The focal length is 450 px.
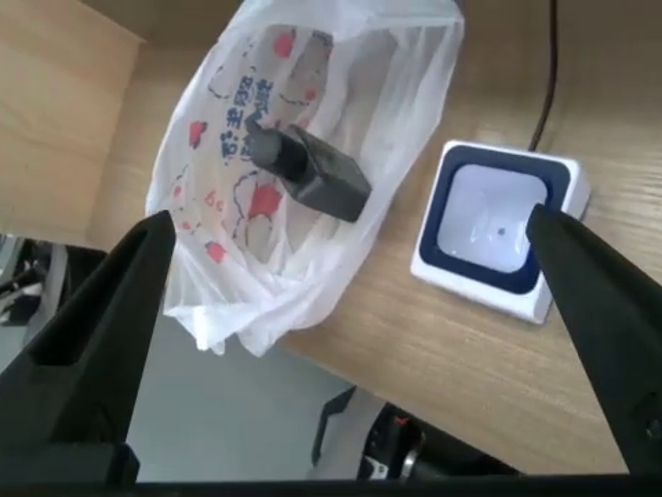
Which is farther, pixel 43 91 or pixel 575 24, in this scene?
pixel 43 91

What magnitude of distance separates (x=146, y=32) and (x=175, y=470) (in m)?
1.330

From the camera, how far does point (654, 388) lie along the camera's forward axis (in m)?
0.077

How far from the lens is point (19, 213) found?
0.605 metres

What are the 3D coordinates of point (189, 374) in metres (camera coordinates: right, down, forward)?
(-0.475, 0.424, 1.499)

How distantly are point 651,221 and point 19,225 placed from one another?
711 millimetres

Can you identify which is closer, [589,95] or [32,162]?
[589,95]

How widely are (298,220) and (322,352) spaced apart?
0.441ft

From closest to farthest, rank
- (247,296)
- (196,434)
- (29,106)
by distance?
(247,296) → (29,106) → (196,434)

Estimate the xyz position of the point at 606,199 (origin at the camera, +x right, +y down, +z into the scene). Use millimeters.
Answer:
(184, -33, 310)

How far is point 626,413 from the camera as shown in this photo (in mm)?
85

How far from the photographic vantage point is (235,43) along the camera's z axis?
362 mm

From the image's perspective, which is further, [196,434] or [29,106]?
[196,434]

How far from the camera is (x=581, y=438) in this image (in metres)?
0.295

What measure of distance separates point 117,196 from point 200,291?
0.302 metres

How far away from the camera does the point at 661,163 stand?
29.8 cm

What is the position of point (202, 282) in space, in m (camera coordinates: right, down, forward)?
(-0.115, 0.030, 0.399)

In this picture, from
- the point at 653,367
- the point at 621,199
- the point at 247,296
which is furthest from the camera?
the point at 247,296

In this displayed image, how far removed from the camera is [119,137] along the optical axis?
24.93 inches

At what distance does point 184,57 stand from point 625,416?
0.622 meters

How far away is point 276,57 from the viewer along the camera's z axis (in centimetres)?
40.9

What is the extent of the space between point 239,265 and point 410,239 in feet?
0.556

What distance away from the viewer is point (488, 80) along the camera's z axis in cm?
36.5
